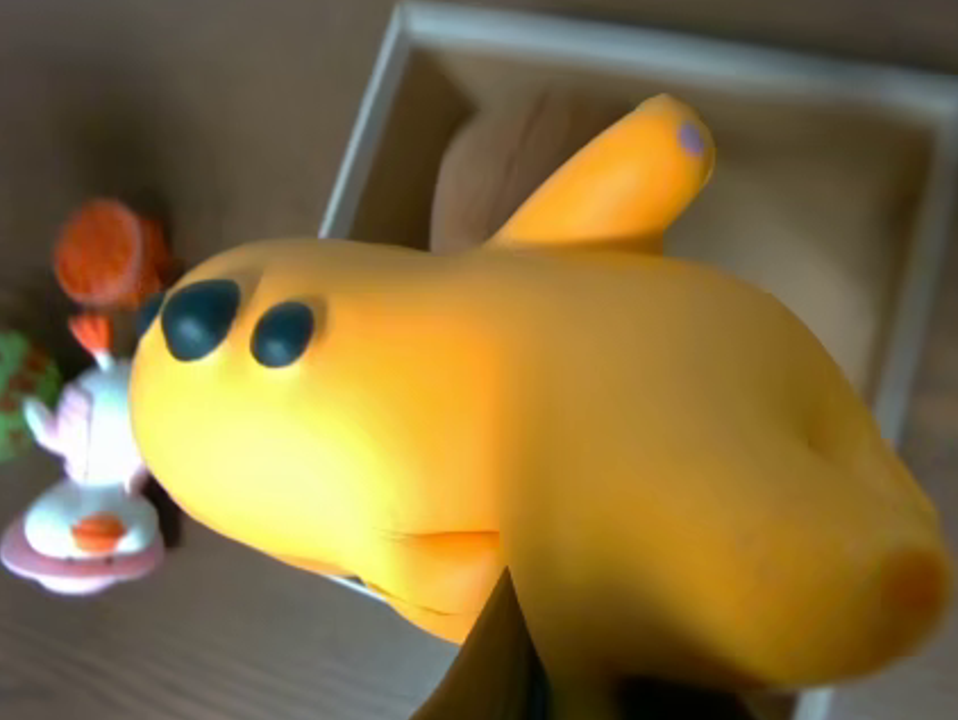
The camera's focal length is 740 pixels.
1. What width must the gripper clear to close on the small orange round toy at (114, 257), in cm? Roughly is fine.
roughly 6 centimetres
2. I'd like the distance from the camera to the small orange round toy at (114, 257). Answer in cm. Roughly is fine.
roughly 37 centimetres
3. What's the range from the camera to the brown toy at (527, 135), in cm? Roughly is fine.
roughly 25 centimetres
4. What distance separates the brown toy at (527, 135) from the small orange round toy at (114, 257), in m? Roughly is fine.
roughly 0.24 metres
